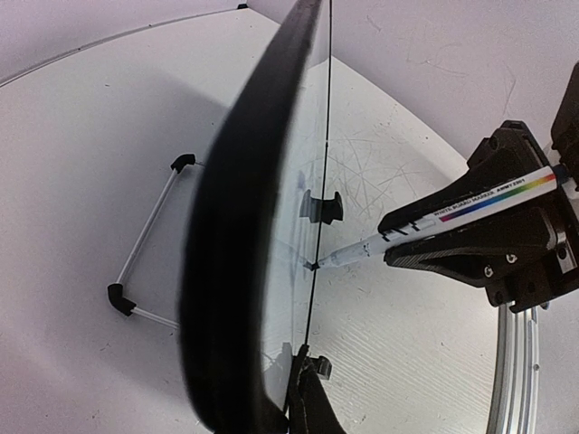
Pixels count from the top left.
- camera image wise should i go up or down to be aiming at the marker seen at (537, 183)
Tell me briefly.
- The answer is up.
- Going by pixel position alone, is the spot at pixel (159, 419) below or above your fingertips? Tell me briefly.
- In the shot, the spot at pixel (159, 419) is below the fingertips.
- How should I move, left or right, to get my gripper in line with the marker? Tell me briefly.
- Easy: right.
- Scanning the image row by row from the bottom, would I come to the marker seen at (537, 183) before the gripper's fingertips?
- No.
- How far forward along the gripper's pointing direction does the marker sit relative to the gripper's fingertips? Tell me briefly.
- That'd be 1.4 inches.
